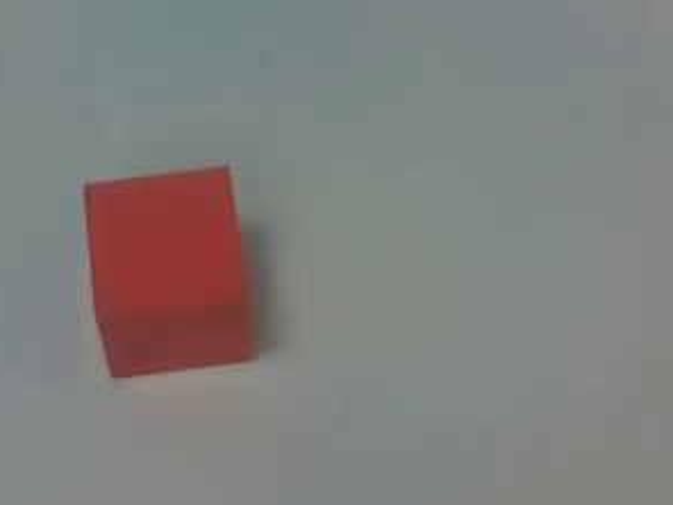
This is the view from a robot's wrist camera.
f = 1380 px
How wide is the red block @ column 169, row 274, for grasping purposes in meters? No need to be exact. 0.04 metres
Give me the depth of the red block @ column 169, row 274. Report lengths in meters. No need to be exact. 0.36 metres
